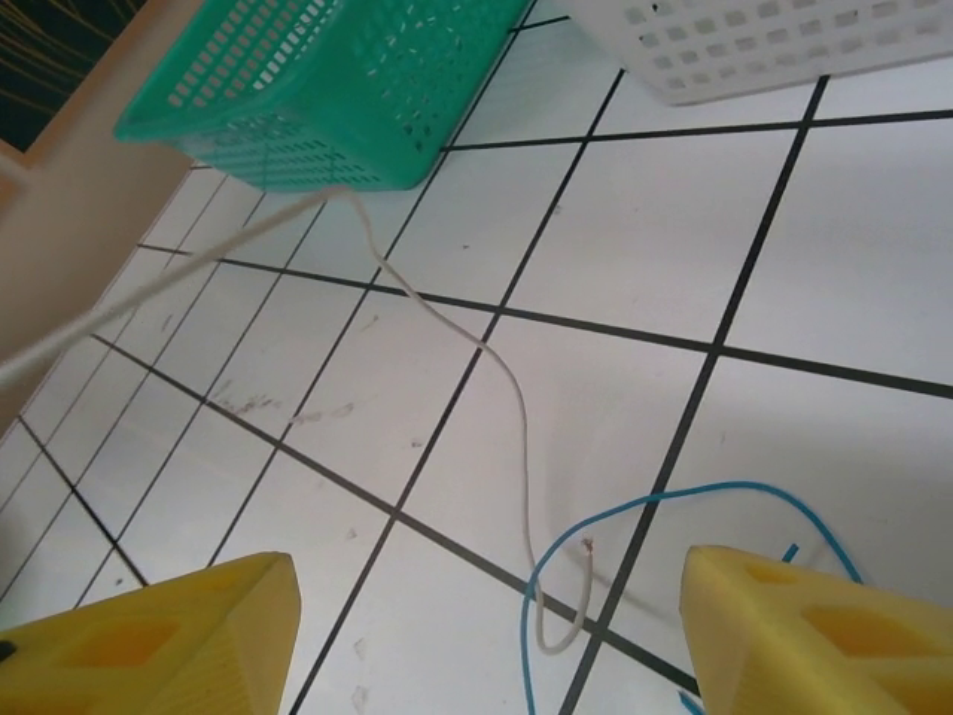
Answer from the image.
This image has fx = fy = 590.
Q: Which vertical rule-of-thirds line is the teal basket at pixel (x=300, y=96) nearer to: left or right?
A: Left
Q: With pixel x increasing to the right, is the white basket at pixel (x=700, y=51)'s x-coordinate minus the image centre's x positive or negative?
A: Positive
